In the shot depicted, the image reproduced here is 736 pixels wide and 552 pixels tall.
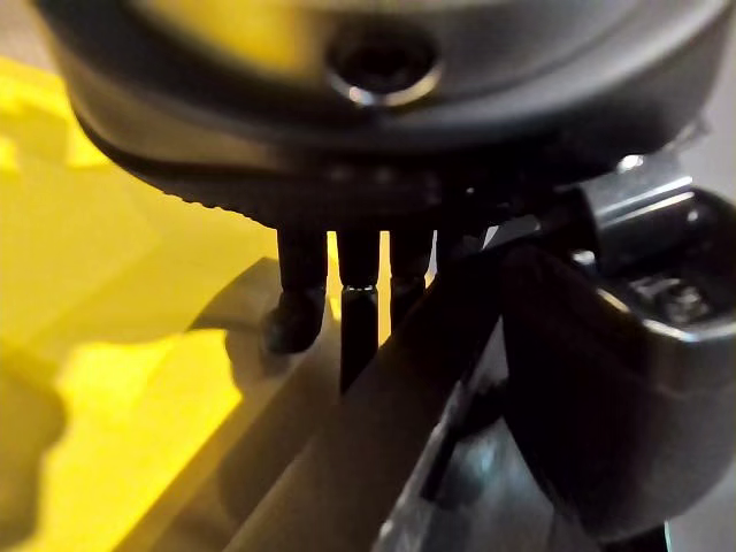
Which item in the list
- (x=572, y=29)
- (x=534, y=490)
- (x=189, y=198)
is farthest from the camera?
(x=534, y=490)

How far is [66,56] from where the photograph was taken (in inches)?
1.66

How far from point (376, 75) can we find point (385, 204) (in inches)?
0.81

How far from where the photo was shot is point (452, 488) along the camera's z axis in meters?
0.07

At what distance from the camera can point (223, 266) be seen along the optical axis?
0.459ft

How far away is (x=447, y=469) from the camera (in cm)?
6.6

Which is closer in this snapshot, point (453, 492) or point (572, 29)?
point (572, 29)

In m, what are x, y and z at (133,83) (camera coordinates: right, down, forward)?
(-0.031, -0.026, 0.043)

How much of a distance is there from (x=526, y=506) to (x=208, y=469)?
8.6cm

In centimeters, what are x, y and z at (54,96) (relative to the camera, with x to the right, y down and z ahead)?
(-11.2, -6.8, 11.5)

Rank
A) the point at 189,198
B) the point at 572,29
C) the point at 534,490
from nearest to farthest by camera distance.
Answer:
the point at 572,29, the point at 189,198, the point at 534,490

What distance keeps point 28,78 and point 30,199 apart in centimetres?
5.0

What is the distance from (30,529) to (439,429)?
0.08 metres

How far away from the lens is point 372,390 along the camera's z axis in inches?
2.78

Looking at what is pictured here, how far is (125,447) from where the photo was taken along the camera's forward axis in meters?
0.09

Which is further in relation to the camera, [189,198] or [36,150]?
[36,150]

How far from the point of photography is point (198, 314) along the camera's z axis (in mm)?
120

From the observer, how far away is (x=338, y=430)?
6.6 centimetres

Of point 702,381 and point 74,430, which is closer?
point 702,381

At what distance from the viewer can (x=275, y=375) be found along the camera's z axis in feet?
0.43

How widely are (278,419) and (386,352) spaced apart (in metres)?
0.07

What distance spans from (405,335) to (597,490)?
0.04m

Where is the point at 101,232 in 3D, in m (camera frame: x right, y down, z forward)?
(-0.088, -0.019, 0.108)
